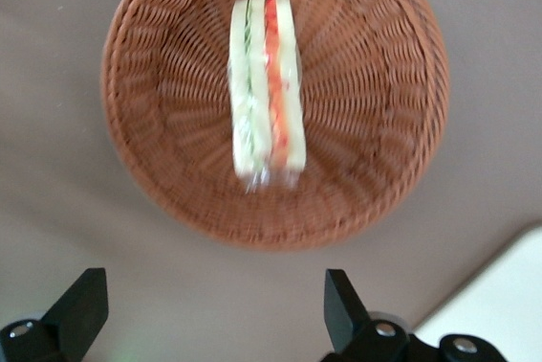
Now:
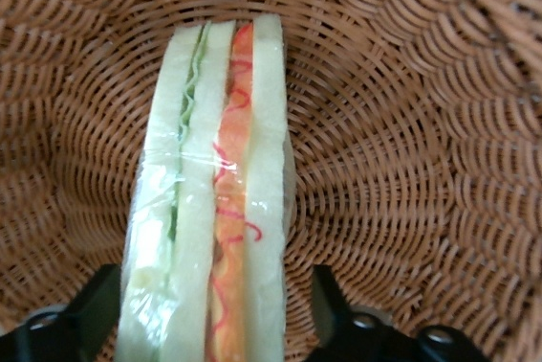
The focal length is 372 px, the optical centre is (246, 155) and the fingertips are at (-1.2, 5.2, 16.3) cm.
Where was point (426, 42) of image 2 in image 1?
out of view
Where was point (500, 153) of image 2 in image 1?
[403, 50]
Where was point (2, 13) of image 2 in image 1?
[149, 2]
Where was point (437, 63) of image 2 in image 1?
[368, 7]
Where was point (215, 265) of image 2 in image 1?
[270, 100]
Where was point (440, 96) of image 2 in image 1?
[373, 25]
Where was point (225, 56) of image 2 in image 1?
[262, 12]
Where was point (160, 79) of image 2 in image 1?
[232, 26]
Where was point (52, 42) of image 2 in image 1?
[165, 15]
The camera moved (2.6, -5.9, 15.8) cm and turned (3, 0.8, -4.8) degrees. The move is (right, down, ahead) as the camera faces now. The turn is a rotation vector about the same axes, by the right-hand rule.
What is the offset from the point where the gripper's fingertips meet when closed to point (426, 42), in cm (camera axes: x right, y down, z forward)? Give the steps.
In image 1: out of view, so can't triangulate
Estimated depth ≈ 14.7 cm
Right of the camera = (x − centre x) × depth / focal length = (426 − 246) × 14.7 / 372 = 7.1 cm
Down from the camera = (y − centre y) × depth / focal length = (42 − 155) × 14.7 / 372 = -4.5 cm
From the fingertips = (right, down, depth) − fingertips = (7.1, -4.5, 14.7) − (-1.2, 5.2, 16.3) = (8.3, -9.7, -1.6) cm
Between the fingers? no
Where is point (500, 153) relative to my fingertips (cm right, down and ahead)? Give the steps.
In image 1: (403, 50)
Lens distortion: small
Without the rotation = (403, 50) rotated by (-3, -0.8, 4.8) degrees = (402, 84)
Shift in x = 402 − 500 = -98 px
Pixels from centre = 402 − 246 = 156 px
Depth = (focal length × move right − pixels from centre × move ahead) / shift = (372 × 2.6 − 156 × 15.8) / (-98) = (967.2 − 2464.8) / (-98) = -1497.6 / (-98) = 15.3 cm
Right of the camera = (x − centre x) × depth / focal length = (500 − 246) × 15.3 / 372 = 10.4 cm
Down from the camera = (y − centre y) × depth / focal length = (153 − 155) × 15.3 / 372 = -0.1 cm
From the fingertips = (right, down, depth) − fingertips = (10.4, -0.1, 15.3) − (-1.2, 5.2, 16.3) = (11.6, -5.3, -1.0) cm
Between the fingers? no
